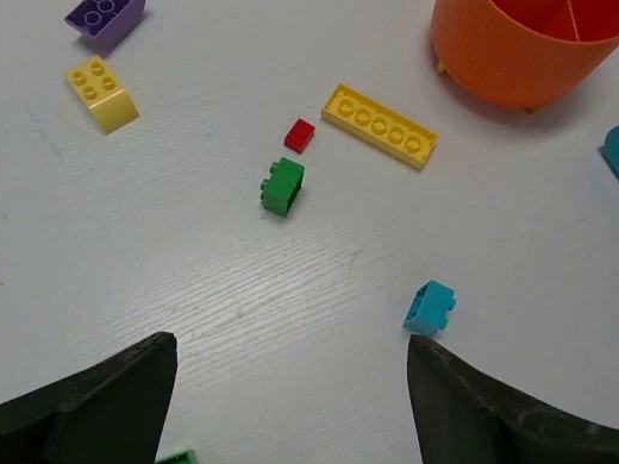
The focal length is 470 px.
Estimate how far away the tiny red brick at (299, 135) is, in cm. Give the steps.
True size ≈ 2.6 cm
Endpoints: (291, 148), (308, 123)
Apparent size = √((308 − 291)² + (148 − 123)²) = 30 px
Distance from the camera = focal length × true size ÷ apparent size = 470 × 2.6 ÷ 30 = 40.7 cm
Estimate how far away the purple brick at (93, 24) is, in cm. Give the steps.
True size ≈ 5.4 cm
Endpoints: (69, 24), (137, 24)
Apparent size = 137 − 69 = 68 px
Distance from the camera = focal length × true size ÷ apparent size = 470 × 5.4 ÷ 68 = 37.3 cm
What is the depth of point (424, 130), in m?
0.390
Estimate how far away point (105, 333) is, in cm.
33.4
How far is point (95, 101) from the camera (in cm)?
35.8
